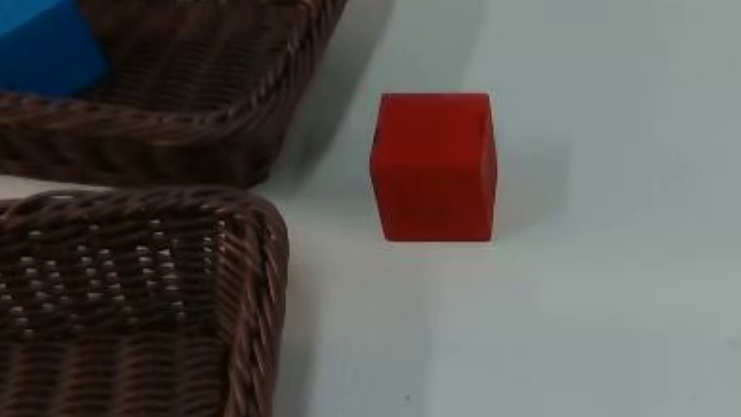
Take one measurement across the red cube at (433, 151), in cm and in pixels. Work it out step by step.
Physical span: about 6.6 cm
Edges: (433, 94), (433, 240)
Span in pixels = 240 - 94 = 146 px
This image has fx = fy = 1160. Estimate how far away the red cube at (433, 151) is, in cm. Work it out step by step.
Distance from the camera = focal length * physical span / span in pixels = 1160 * 6.6 / 146 = 52.4 cm
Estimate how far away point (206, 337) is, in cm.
48.7
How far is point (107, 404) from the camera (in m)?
0.467
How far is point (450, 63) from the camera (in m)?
0.614
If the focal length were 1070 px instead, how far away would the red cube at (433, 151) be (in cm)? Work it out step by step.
Distance from the camera = focal length * physical span / span in pixels = 1070 * 6.6 / 146 = 48.4 cm
